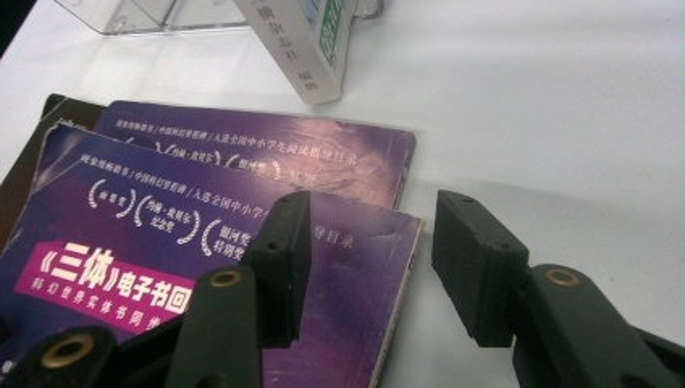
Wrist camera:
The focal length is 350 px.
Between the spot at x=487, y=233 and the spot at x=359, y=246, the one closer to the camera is the spot at x=487, y=233.
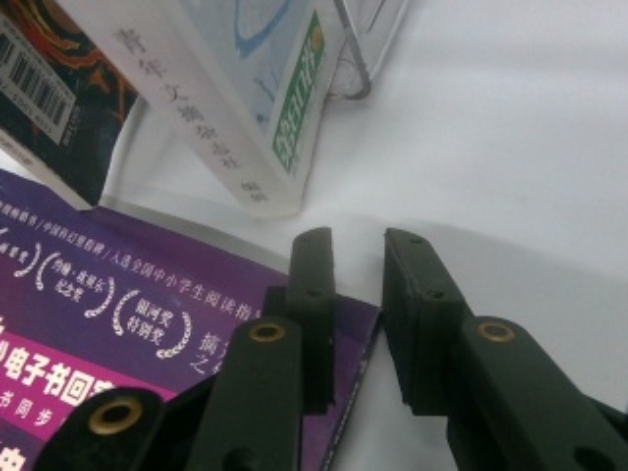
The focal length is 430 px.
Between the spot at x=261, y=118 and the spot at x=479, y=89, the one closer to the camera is the spot at x=261, y=118.
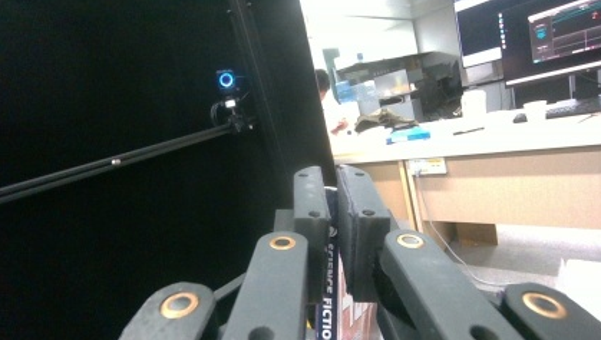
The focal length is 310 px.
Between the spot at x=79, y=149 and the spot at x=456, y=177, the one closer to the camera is the spot at x=79, y=149.
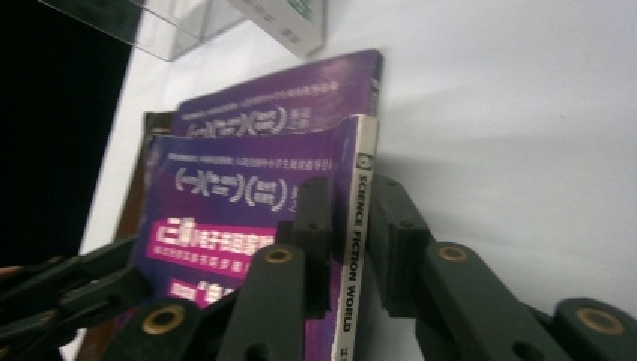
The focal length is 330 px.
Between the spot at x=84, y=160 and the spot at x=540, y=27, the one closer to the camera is the spot at x=540, y=27.
